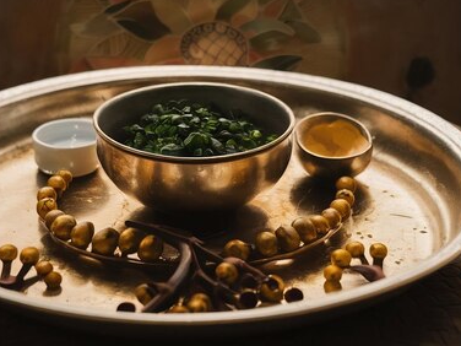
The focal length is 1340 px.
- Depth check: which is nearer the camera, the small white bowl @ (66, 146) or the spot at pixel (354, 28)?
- The small white bowl @ (66, 146).
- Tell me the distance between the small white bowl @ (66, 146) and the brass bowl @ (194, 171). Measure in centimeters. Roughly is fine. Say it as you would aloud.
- Fourteen centimetres.
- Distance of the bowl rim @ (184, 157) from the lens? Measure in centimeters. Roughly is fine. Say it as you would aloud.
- Seventy-seven centimetres.
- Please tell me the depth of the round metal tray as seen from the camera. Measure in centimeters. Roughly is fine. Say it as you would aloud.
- Eighty-seven centimetres.
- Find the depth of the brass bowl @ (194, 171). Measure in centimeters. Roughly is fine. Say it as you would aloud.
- Seventy-seven centimetres.
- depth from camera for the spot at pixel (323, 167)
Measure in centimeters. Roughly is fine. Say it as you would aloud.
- Eighty-five centimetres.
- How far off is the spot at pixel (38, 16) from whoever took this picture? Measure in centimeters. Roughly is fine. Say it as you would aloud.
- One hundred fifteen centimetres.
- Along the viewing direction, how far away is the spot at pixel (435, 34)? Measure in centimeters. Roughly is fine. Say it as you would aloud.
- One hundred fifteen centimetres.
